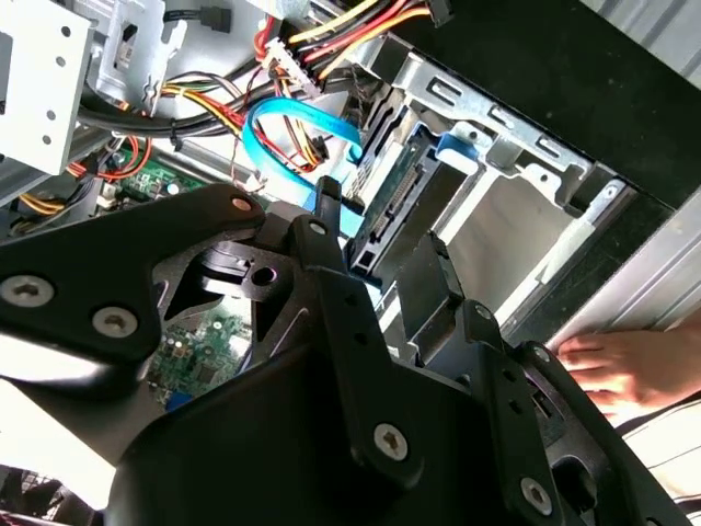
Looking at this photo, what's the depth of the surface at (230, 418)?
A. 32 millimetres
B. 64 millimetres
B. 64 millimetres
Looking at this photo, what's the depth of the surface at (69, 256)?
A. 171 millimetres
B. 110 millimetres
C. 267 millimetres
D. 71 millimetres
D. 71 millimetres
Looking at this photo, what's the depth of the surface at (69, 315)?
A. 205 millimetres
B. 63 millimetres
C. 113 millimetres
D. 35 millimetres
B. 63 millimetres
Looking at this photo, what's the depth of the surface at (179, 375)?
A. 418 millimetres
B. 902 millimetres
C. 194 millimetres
A. 418 millimetres
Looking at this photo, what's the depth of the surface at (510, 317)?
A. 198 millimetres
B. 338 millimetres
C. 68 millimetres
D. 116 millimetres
A. 198 millimetres
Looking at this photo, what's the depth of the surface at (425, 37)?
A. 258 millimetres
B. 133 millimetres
B. 133 millimetres
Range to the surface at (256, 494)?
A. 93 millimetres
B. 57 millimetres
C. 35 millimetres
B. 57 millimetres
